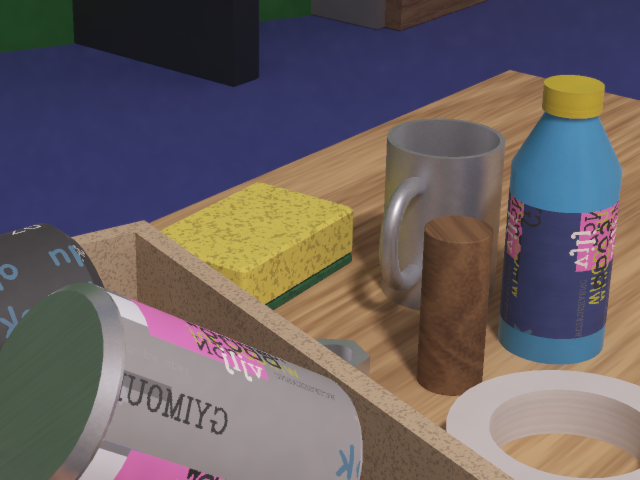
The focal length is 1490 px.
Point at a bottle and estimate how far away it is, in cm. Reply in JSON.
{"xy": [561, 229], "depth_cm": 74.4}
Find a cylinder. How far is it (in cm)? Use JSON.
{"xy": [454, 304], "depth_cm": 72.1}
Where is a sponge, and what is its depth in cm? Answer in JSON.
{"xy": [269, 240], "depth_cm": 82.5}
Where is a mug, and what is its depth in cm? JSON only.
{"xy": [435, 194], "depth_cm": 79.9}
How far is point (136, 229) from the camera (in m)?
0.74
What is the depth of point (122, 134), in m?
2.87
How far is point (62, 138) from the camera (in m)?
2.84
